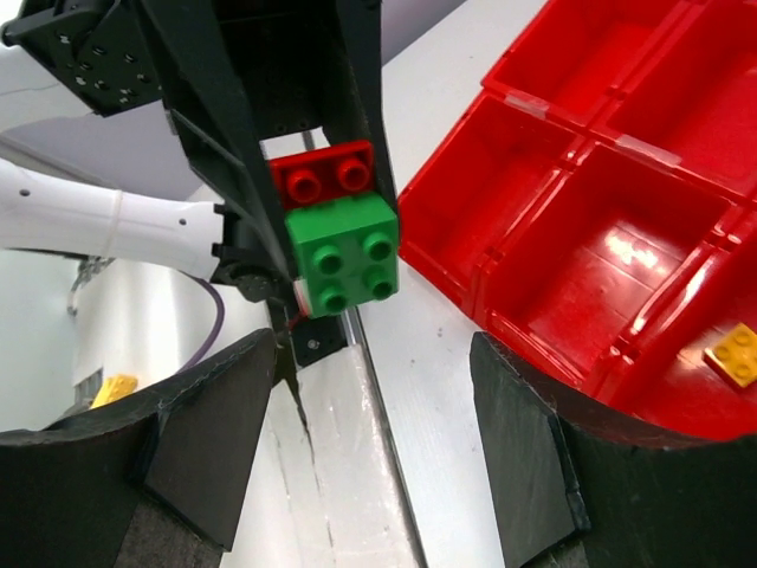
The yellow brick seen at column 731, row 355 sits 31.3 cm from the camera.
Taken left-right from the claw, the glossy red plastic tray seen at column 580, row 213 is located 16.7 cm to the right.
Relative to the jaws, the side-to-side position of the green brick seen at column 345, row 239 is 0.7 cm to the left.
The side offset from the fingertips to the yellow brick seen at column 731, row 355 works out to 23.9 cm to the right.
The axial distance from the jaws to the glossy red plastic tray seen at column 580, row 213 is 21.7 cm.
